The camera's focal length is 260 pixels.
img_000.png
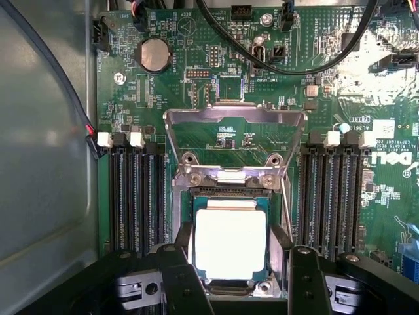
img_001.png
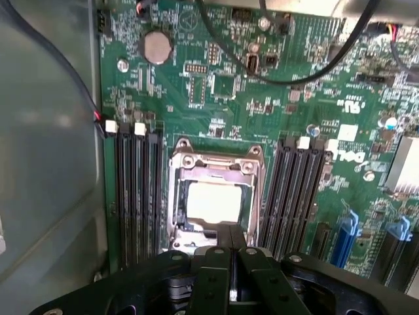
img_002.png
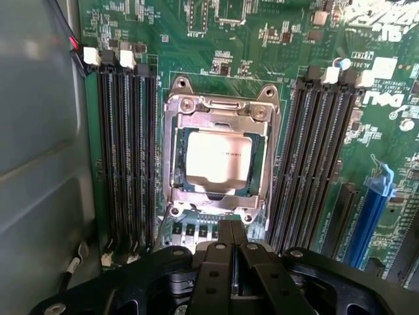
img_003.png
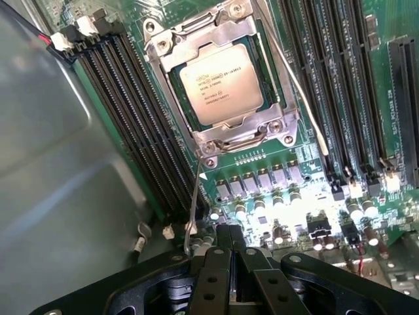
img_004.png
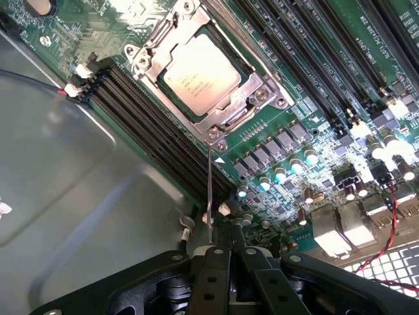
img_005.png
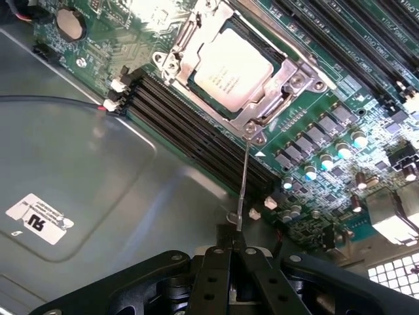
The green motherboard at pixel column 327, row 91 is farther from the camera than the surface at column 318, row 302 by 2.8 in.
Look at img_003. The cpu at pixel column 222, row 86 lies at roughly 6.1 in from the camera.
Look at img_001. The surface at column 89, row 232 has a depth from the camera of 8.1 in.
